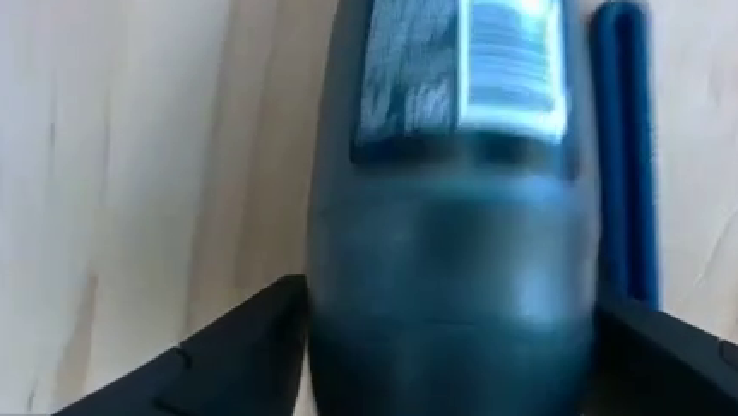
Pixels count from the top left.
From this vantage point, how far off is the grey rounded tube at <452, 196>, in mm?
73
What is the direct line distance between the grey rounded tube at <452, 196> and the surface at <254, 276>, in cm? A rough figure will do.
5
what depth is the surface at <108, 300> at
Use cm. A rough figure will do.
11
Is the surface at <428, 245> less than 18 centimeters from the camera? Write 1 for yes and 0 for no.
1
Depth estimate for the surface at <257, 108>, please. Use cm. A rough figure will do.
11
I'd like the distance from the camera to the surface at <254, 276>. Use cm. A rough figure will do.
11
